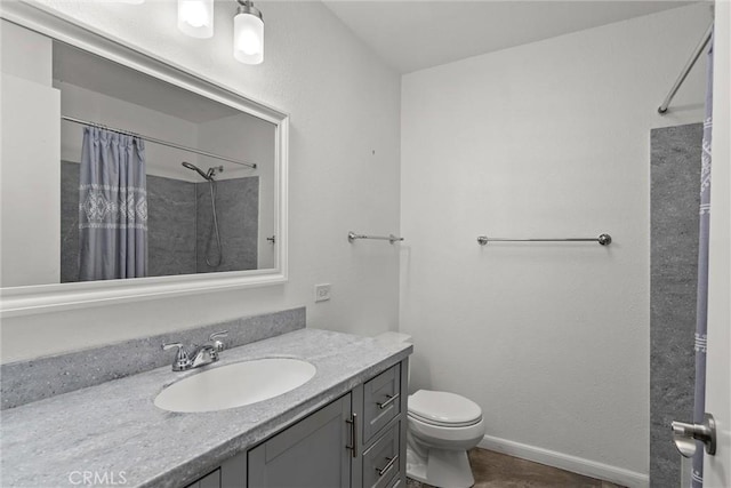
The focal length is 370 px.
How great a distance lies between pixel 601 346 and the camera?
2061mm

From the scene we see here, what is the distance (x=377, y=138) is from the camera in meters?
2.39

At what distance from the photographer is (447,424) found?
1.84 meters

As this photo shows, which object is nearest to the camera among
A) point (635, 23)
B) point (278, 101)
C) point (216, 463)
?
point (216, 463)

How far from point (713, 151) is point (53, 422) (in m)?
1.41

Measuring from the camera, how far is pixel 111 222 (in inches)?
42.4

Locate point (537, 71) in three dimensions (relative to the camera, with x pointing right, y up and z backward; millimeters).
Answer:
(1039, 1042, -2244)

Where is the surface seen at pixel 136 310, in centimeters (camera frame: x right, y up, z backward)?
(-70, -20, -113)

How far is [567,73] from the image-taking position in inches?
85.1

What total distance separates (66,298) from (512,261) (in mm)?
2145

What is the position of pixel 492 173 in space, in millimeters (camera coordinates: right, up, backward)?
(810, 450, -2361)

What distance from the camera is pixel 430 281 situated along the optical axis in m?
2.56

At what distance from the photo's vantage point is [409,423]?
1.97 m

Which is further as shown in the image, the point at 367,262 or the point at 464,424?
the point at 367,262

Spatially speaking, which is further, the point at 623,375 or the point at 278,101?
the point at 623,375

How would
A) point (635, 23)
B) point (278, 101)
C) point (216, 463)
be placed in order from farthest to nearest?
point (635, 23)
point (278, 101)
point (216, 463)

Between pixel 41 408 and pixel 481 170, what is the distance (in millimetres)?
2309

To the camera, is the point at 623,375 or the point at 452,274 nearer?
the point at 623,375

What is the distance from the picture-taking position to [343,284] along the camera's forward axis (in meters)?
2.07

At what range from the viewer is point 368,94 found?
2.31 metres

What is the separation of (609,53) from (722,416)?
214cm

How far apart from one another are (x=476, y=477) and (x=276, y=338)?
4.58ft

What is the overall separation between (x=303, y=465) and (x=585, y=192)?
79.3 inches
